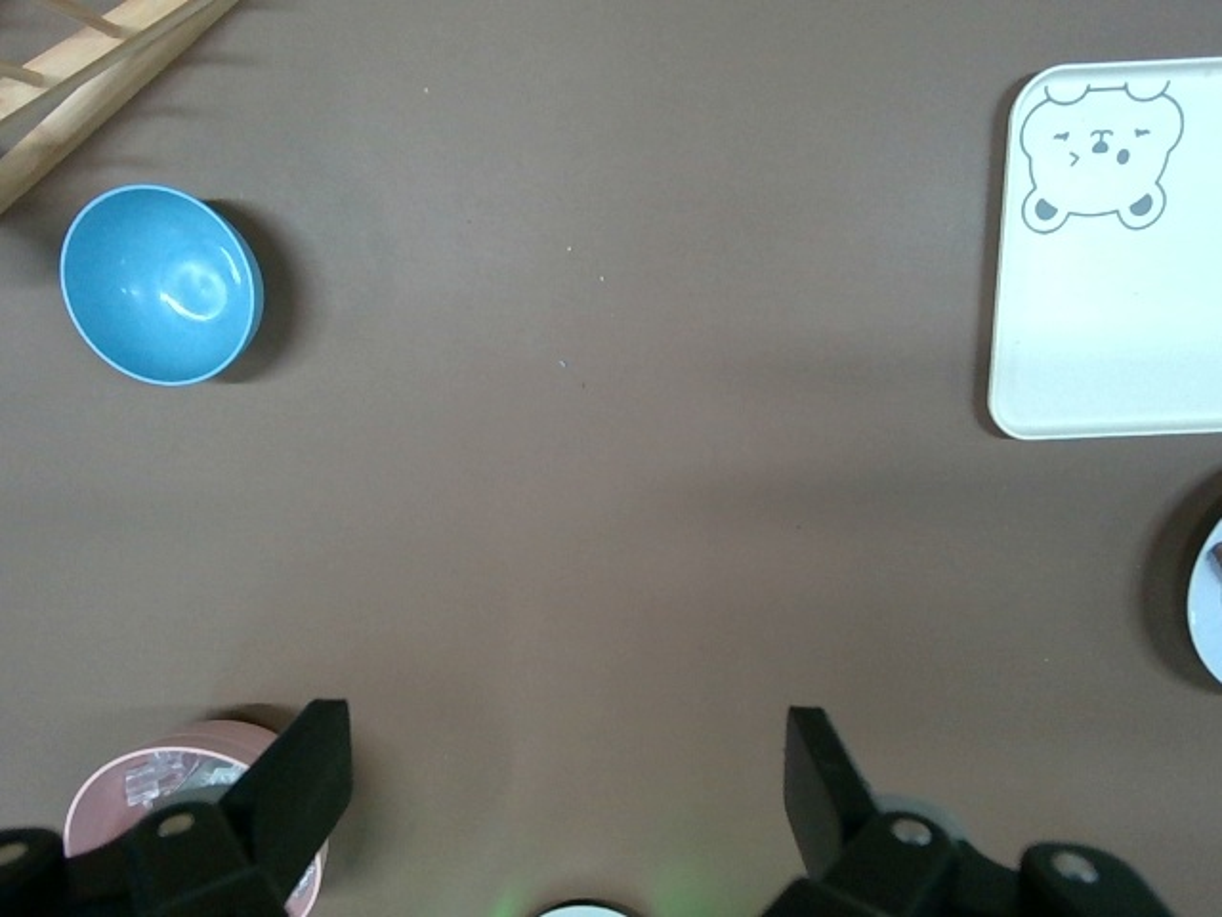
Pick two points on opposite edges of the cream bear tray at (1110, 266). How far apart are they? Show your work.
Actual size ~ 26.7 cm
Edge pixels: (1105, 65), (1105, 434)
Apparent size = 434 - 65 = 369 px
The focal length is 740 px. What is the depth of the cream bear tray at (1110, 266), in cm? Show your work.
Depth = focal length * actual size / apparent size = 740 * 26.7 / 369 = 53.5 cm
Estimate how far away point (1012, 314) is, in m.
0.56
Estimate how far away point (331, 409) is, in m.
0.58
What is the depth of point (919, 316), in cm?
56.0
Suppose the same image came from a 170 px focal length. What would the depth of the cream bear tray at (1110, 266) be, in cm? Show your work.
Depth = focal length * actual size / apparent size = 170 * 26.7 / 369 = 12.3 cm
